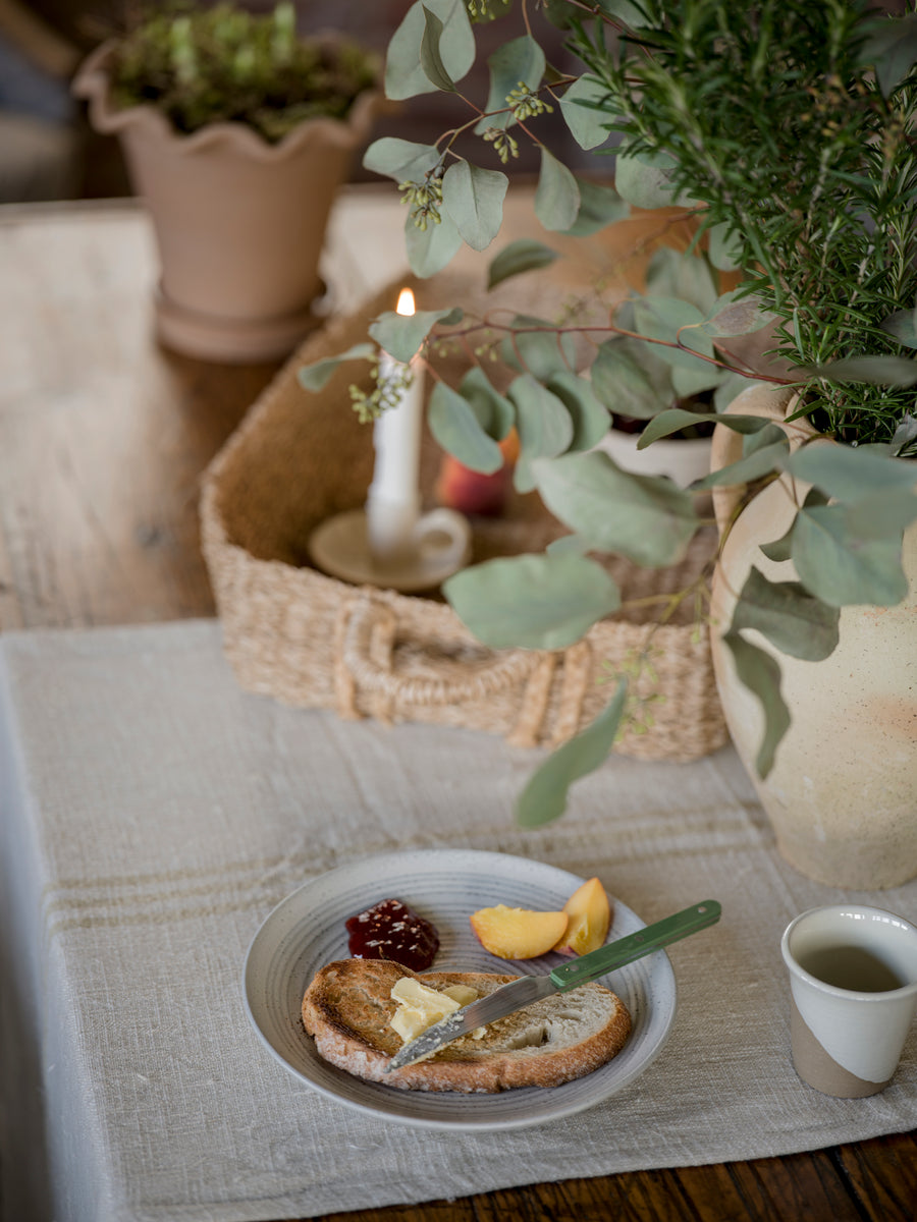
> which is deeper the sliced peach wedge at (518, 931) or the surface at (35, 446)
surface at (35, 446)
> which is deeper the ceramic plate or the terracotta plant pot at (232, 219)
terracotta plant pot
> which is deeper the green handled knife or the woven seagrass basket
woven seagrass basket
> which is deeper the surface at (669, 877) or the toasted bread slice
surface at (669, 877)
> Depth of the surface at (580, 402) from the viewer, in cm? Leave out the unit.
104
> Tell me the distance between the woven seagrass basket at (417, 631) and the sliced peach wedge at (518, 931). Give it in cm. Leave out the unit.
24
